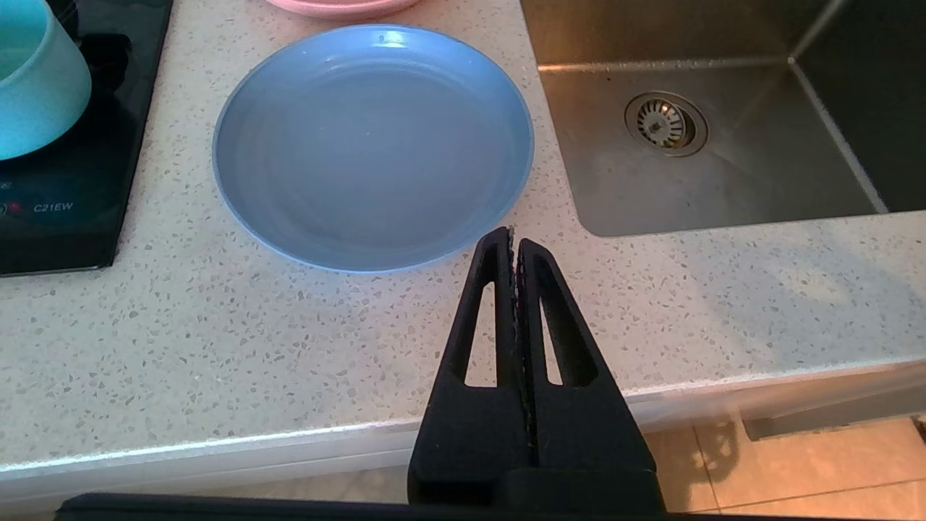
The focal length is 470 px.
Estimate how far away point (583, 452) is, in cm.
7.2
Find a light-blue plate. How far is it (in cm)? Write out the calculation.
Location: (372, 144)
Endpoints: (212, 149), (533, 149)
Size in the image = 533 − 212 = 321 px
Physical size ≈ 19.2 cm
Distance from the camera = focal length × physical size ÷ size in the image = 470 × 19.2 ÷ 321 = 28.1 cm
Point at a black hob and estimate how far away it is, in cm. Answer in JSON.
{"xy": [72, 210], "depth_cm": 26.6}
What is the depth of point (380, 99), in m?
0.326
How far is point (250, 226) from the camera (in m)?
0.247
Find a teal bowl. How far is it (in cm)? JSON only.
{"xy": [36, 79], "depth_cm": 26.3}
